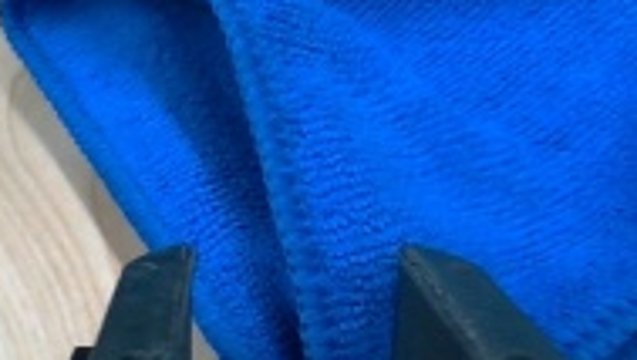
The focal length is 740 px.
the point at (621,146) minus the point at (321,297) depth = 0.050 m
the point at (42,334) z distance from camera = 0.136 m
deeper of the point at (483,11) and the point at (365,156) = The point at (483,11)
